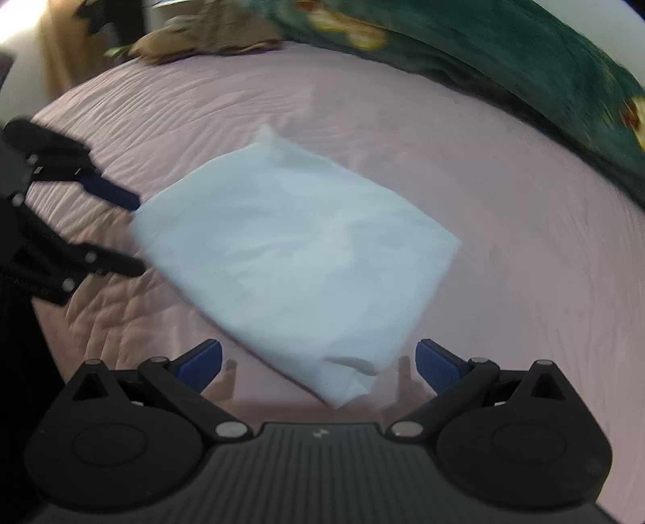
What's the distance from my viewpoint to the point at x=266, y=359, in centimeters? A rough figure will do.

The point at x=266, y=359 has a depth from the camera of 17 centimeters.

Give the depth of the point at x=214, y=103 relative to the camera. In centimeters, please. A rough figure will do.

The point at x=214, y=103 is at a depth of 38 centimeters.

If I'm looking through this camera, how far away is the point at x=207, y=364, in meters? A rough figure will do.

The z-distance from the camera to the point at x=207, y=364 is 0.12 meters.

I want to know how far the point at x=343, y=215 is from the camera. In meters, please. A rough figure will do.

From the lens, the point at x=343, y=215 is about 0.22 meters away.

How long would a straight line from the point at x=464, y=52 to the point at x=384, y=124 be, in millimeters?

Taking depth into account, the point at x=464, y=52 and the point at x=384, y=124 are 332 millimeters apart.

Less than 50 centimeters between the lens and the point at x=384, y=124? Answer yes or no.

Yes.

